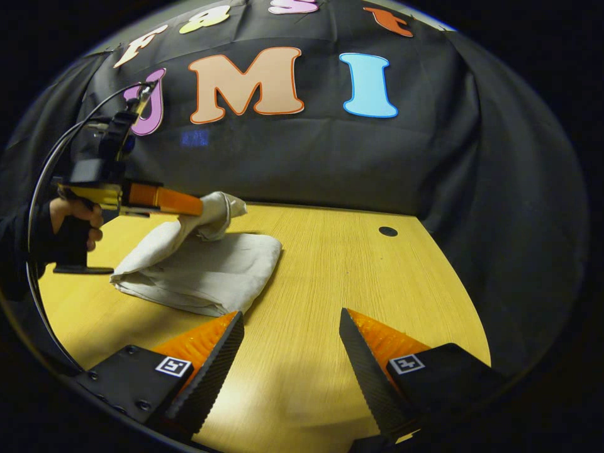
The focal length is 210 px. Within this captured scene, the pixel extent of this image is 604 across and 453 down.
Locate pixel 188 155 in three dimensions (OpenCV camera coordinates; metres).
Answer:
(-0.417, -0.304, 0.619)

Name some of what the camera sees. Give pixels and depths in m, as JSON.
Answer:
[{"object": "yellow wooden table", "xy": [328, 302], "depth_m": 0.312}]

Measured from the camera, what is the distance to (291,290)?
1.101 ft

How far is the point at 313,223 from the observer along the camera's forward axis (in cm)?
58.7

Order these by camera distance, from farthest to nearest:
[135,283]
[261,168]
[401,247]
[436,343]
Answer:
[261,168] > [401,247] > [135,283] > [436,343]

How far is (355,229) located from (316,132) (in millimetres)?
345

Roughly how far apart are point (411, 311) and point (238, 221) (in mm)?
524

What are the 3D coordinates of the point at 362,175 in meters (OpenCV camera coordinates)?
(0.192, -0.180, 0.594)

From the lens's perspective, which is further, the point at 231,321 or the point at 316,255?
the point at 316,255

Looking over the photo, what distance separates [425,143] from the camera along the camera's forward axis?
0.48 meters

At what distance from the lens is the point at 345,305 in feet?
1.00

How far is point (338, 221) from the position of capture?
59.2cm

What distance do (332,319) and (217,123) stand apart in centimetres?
69.3

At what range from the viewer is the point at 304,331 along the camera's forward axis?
0.26 meters

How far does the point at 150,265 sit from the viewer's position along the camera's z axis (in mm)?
302

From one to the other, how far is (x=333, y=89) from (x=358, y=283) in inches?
23.25

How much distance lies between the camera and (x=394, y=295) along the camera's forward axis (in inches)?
12.54

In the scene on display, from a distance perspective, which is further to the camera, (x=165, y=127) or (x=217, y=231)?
(x=165, y=127)
